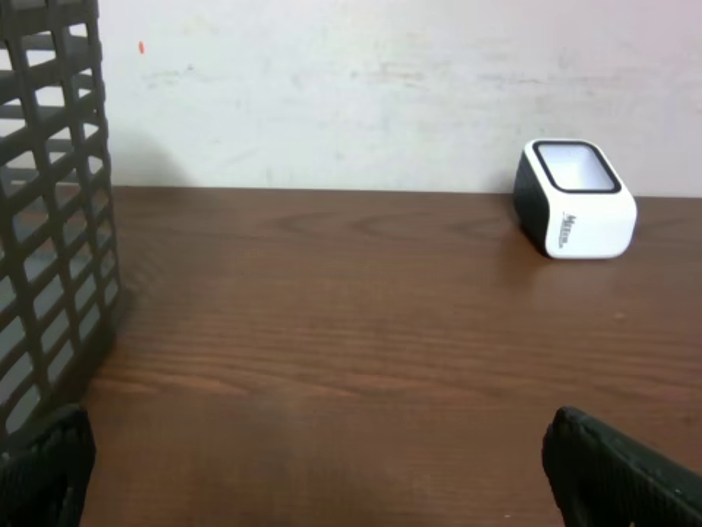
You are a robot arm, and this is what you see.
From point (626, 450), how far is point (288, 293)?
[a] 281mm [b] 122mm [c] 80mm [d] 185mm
a

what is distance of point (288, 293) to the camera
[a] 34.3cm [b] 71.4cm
a

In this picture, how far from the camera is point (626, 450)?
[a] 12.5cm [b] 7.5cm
b

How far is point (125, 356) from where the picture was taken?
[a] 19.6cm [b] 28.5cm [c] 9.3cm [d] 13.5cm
b

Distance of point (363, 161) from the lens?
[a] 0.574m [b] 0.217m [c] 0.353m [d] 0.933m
a

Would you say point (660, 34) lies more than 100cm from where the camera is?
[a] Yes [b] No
b

